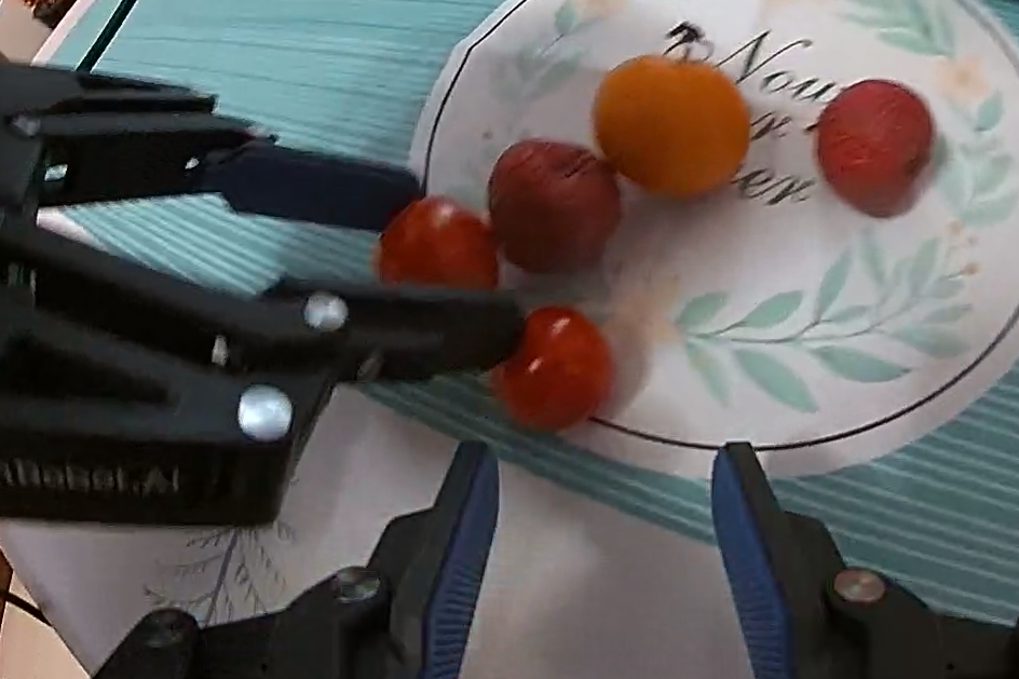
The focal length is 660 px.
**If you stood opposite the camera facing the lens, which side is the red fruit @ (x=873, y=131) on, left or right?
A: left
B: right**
A

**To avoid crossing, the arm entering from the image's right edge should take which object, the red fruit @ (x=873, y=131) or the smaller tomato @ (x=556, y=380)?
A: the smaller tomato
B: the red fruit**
B

